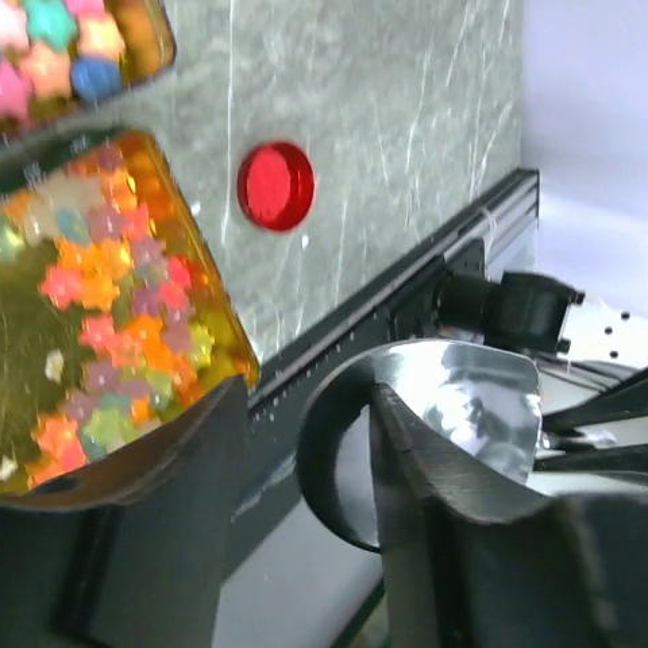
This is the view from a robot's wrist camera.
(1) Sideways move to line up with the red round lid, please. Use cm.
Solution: left 3.3
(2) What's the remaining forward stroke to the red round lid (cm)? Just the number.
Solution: 24.1
